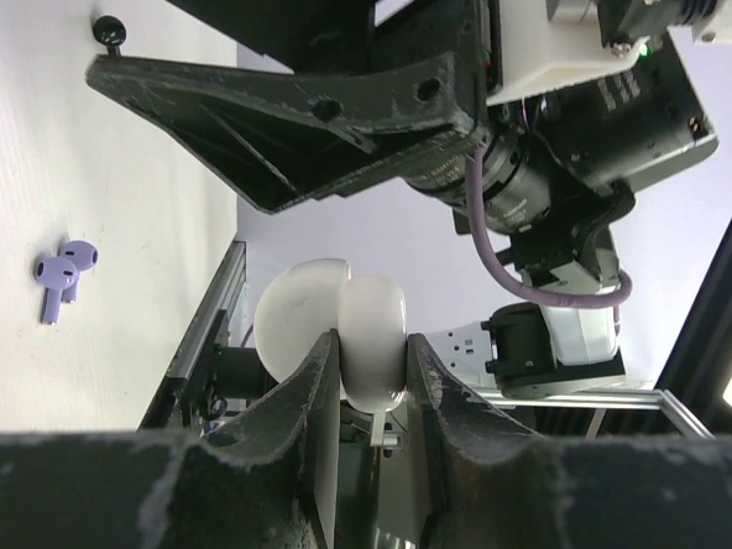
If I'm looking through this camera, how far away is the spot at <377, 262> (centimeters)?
88.3 cm
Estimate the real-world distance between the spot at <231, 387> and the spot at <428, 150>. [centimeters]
47.6 cm
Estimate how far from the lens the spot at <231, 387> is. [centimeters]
56.4 cm
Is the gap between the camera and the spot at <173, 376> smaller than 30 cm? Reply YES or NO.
NO
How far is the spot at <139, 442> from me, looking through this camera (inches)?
1.4 in
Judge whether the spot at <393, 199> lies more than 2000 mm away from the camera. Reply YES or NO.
NO
